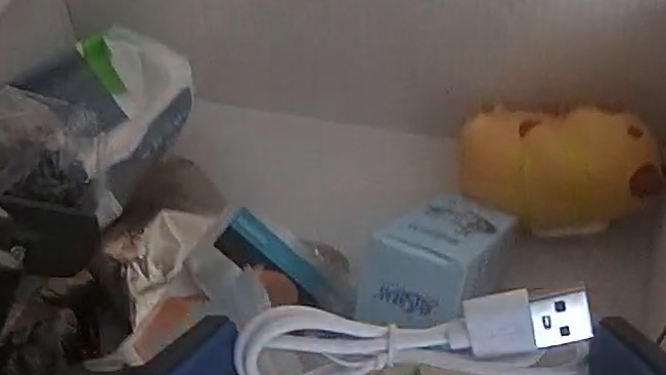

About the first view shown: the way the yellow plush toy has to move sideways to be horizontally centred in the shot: left.
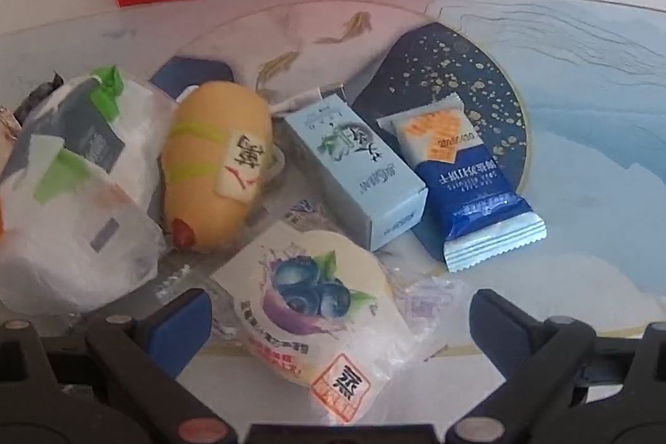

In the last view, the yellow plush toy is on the left.
